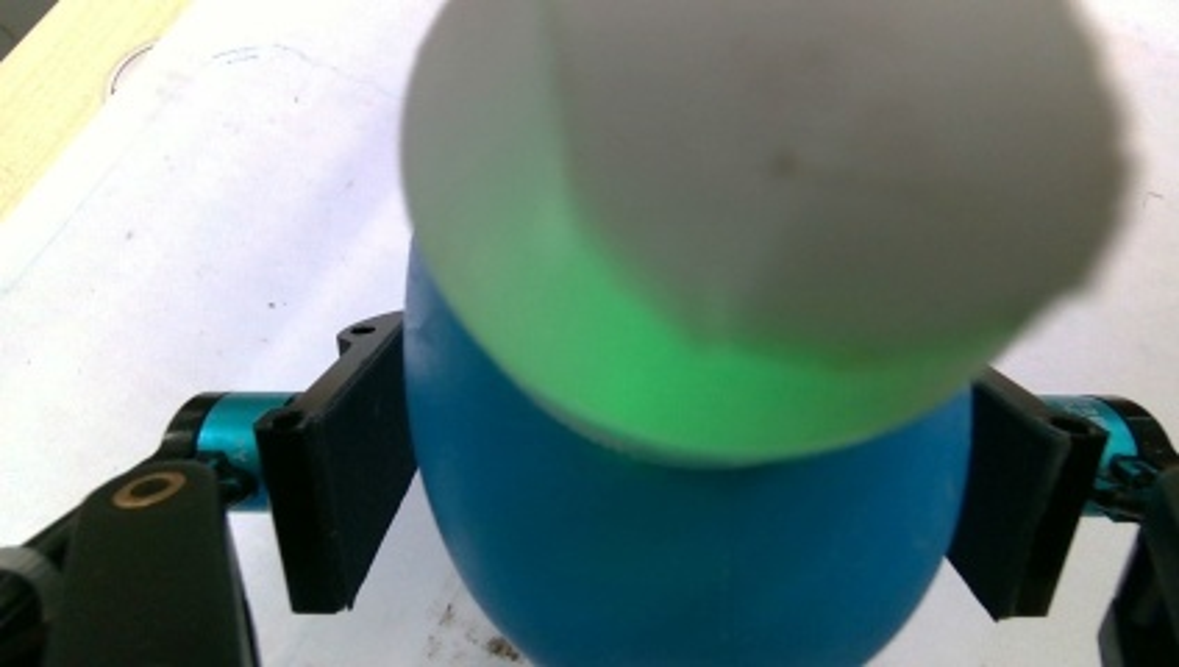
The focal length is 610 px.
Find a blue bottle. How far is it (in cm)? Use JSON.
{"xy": [668, 543], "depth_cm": 6.8}
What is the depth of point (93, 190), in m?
0.25
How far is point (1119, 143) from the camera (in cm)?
23.8
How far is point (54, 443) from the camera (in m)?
0.22
